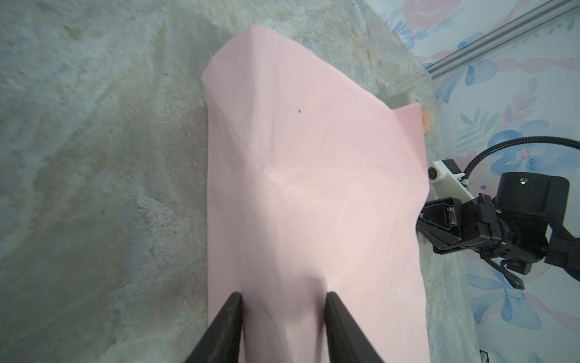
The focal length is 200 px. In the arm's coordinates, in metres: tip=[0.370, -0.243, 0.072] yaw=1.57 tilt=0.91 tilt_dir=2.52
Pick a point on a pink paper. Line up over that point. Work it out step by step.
Pink paper: at (319, 185)
Where the gripper would land: (283, 303)
Gap right in the image: about 0.007 m
Gap up in the image: about 0.050 m
Image right, in the arm's axes = (cos(yaw), sin(yaw)) = (cos(1.57), sin(1.57)) = (0.001, 1.000)
Image up, in the arm's axes = (-sin(yaw), cos(yaw)) = (-1.000, 0.001)
Move = gap right * image right + gap up * image up = 0.007 * (0.001, 1.000) + 0.050 * (-1.000, 0.001) = (-0.050, 0.007) m
Target = tip + move = (0.370, -0.243) + (-0.050, 0.007) = (0.320, -0.236) m
Length of the move = sqrt((-0.050)^2 + 0.007^2) = 0.050 m
Lined up before moving (within 0.02 m)? 0.050 >= 0.02, so no
